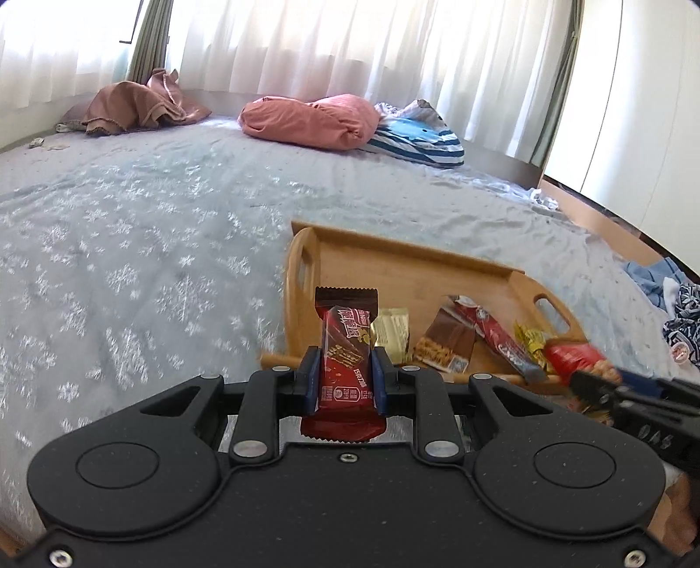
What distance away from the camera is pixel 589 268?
0.68 m

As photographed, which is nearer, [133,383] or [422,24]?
[133,383]

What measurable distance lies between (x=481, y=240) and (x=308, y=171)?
0.44m

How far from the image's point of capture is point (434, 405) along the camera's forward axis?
78 millimetres

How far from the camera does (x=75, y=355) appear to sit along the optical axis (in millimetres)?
179

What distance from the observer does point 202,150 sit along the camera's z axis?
706mm

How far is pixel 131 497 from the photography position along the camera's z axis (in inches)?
1.49

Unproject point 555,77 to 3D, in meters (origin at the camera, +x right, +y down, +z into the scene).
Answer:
(1.241, -1.195, 1.392)

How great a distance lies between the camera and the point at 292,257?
308 mm

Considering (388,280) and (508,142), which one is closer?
(388,280)

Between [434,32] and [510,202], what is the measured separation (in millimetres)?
1036

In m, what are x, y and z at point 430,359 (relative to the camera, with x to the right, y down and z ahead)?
(0.070, 0.072, 0.271)

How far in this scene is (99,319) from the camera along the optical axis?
0.708 ft

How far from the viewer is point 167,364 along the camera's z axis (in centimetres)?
20.5

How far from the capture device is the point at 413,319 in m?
0.33

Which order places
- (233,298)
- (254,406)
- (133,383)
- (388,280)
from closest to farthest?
(254,406) < (133,383) < (233,298) < (388,280)

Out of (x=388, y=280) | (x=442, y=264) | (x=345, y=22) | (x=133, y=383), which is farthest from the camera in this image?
(x=345, y=22)

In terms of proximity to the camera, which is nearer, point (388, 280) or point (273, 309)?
point (273, 309)

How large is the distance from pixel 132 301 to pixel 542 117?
6.891ft

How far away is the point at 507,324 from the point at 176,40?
1.91 m

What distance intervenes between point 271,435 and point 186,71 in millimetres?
1887

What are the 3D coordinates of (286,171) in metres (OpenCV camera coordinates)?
(-0.147, -0.248, 0.737)

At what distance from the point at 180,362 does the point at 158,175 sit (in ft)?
1.53
